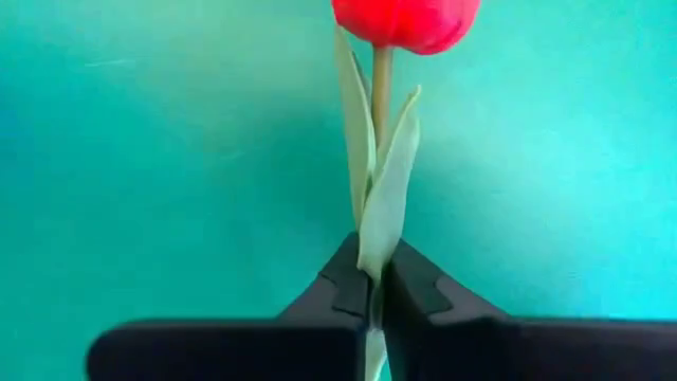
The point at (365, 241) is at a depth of 8.5 cm.
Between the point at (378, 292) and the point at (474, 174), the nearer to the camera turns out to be the point at (378, 292).
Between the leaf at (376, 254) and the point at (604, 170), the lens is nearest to the leaf at (376, 254).
